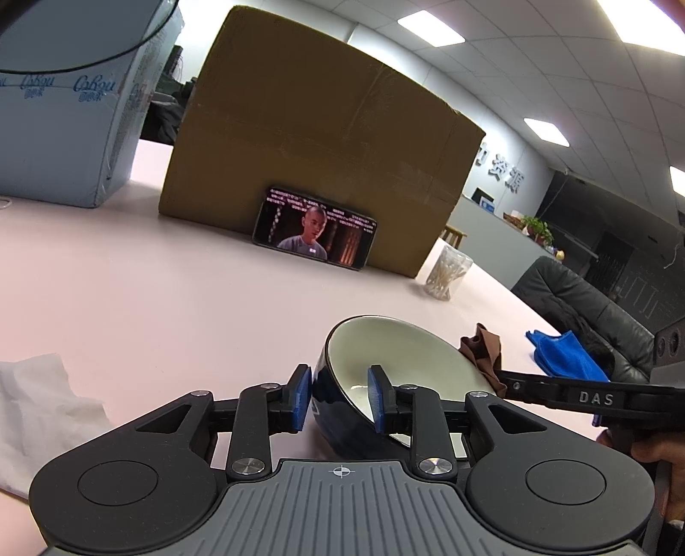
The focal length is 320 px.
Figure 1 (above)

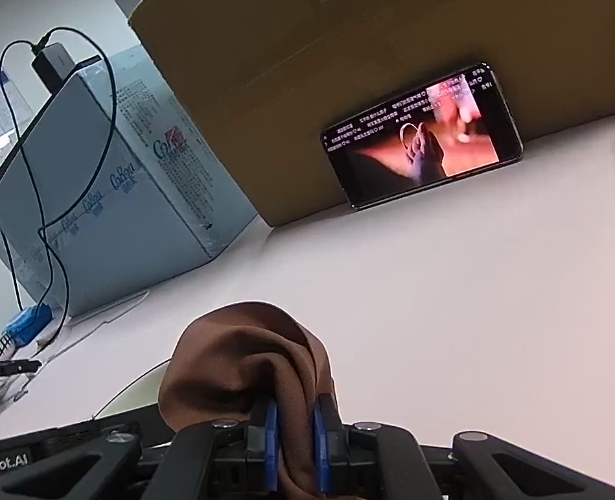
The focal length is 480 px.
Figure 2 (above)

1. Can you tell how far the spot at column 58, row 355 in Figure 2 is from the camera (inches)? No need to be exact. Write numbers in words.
twenty-seven inches
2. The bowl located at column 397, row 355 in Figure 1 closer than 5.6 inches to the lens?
no
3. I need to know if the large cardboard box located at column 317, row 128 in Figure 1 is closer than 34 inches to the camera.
yes
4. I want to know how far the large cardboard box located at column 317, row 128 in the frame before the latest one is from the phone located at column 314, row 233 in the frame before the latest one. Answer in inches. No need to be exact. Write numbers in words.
six inches
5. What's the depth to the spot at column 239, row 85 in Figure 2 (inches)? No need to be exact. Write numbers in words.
eighteen inches
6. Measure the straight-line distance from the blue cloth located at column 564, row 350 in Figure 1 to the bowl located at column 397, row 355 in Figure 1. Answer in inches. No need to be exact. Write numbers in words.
twenty inches
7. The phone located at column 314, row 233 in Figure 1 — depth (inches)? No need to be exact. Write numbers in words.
eighteen inches
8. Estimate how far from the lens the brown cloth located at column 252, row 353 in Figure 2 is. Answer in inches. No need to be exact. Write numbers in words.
five inches
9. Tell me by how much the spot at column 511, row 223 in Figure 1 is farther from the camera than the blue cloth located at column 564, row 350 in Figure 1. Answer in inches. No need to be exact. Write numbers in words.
one hundred thirty-three inches
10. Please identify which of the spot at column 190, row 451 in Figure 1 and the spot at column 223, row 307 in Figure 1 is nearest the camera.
the spot at column 190, row 451 in Figure 1
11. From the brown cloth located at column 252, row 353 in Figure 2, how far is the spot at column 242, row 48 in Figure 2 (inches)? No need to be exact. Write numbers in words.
fifteen inches
